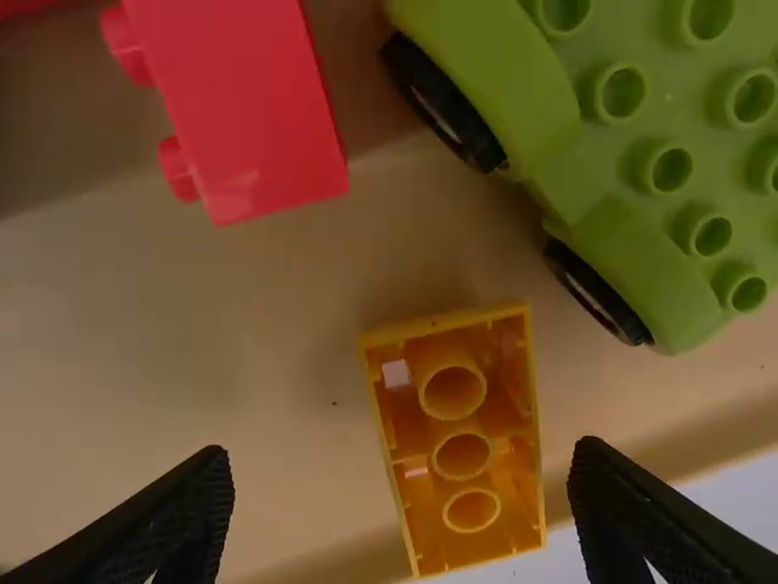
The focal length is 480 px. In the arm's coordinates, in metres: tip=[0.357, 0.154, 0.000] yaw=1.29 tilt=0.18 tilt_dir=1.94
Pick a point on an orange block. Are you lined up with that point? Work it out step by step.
Orange block: at (462, 451)
Spot straight below the gripper: (400, 462)
Error right in the image ≈ 0.014 m
Error up in the image ≈ -0.002 m
Image right, in the arm's axes = (cos(yaw), sin(yaw)) = (cos(1.29), sin(1.29)) = (0.277, 0.961)
Image up, in the arm's axes = (-sin(yaw), cos(yaw)) = (-0.961, 0.277)
Move = error right × image right + error up × image up = 0.014 × (0.277, 0.961) + (-0.002) × (-0.961, 0.277) = (0.006, 0.013) m
Goal = tip + move = (0.357, 0.154) + (0.006, 0.013) = (0.363, 0.167) m
Distance to move = √(0.006² + 0.013²) = 0.014 m
Lined up (within 0.02 m)? 0.014 < 0.02, so yes
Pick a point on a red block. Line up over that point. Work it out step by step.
Red block: at (249, 102)
Spot straight below the gripper: (400, 462)
Error right in the image ≈ -0.020 m
Error up in the image ≈ 0.067 m
Image right, in the arm's axes = (cos(yaw), sin(yaw)) = (cos(1.29), sin(1.29)) = (0.277, 0.961)
Image up, in the arm's axes = (-sin(yaw), cos(yaw)) = (-0.961, 0.277)
Move = error right × image right + error up × image up = -0.020 × (0.277, 0.961) + 0.067 × (-0.961, 0.277) = (-0.070, -0.001) m
Goal = tip + move = (0.357, 0.154) + (-0.070, -0.001) = (0.287, 0.153) m
Distance to move = √((-0.070)² + (-0.001)²) = 0.070 m
Already lined up (within 0.02 m)? 0.070 ≥ 0.02, so no
